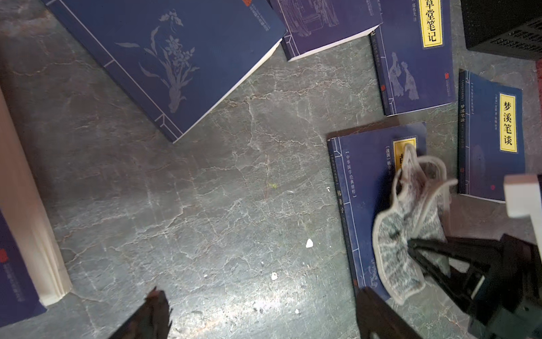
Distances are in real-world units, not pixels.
Question: Point [191, 337] and point [313, 184]: distance?
Answer: 17.3 centimeters

Question: Which is the closer of the two, point [8, 165] or point [85, 9]?
Answer: point [8, 165]

Question: please estimate depth for point [313, 184]
Answer: 24.8 centimeters

